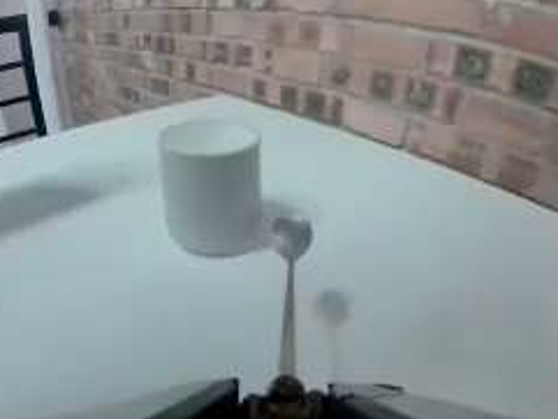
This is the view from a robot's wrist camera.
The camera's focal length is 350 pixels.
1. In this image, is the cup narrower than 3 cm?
No
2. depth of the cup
Around 24.5 cm
